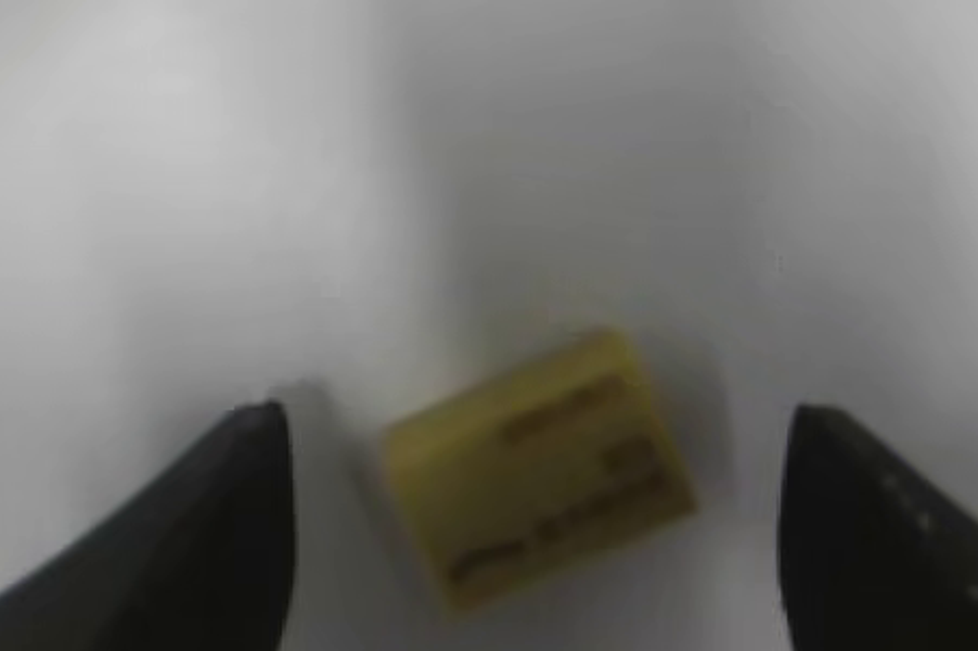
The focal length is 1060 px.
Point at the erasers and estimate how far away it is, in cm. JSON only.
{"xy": [541, 467], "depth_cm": 12.3}
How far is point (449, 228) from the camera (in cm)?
12.8
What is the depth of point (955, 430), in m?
0.136
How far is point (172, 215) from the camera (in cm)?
12.5
